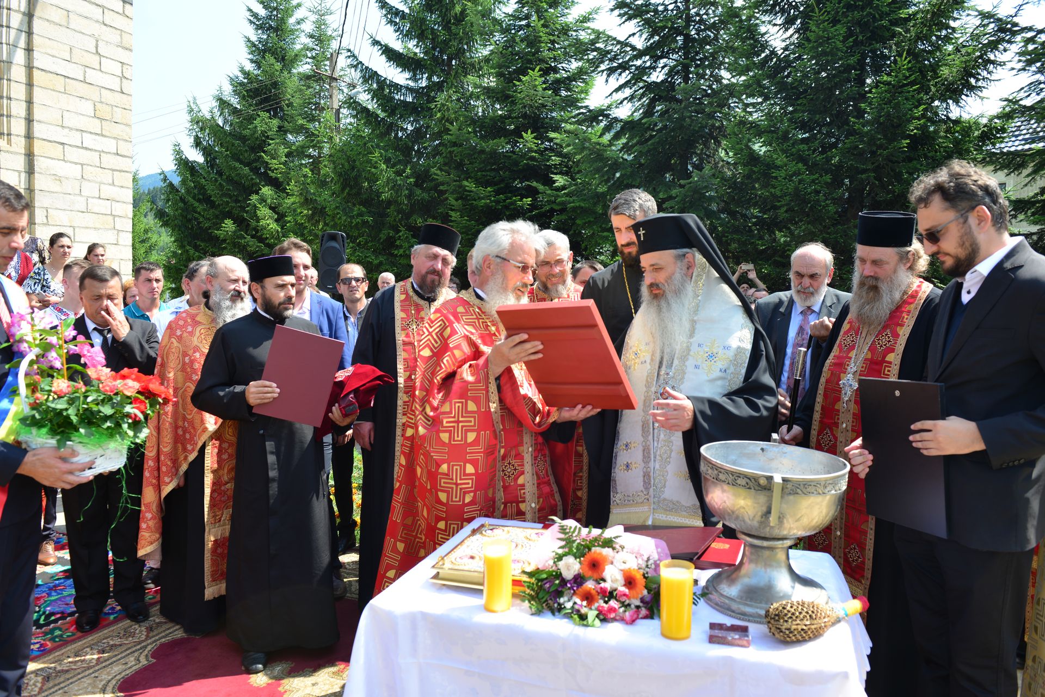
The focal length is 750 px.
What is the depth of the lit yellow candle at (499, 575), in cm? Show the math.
Edges: (498, 538), (497, 612)
Actual span ≈ 19.6 cm
Span in pixels = √((498 - 497)² + (612 - 538)²) = 74 px
Distance from the camera = focal length · actual span / span in pixels = 750 · 19.6 / 74 = 198.6 cm
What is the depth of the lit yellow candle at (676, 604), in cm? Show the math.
Edges: (676, 559), (676, 639)
Actual span ≈ 20.3 cm
Span in pixels = 639 - 559 = 80 px
Distance from the camera = focal length · actual span / span in pixels = 750 · 20.3 / 80 = 190.3 cm
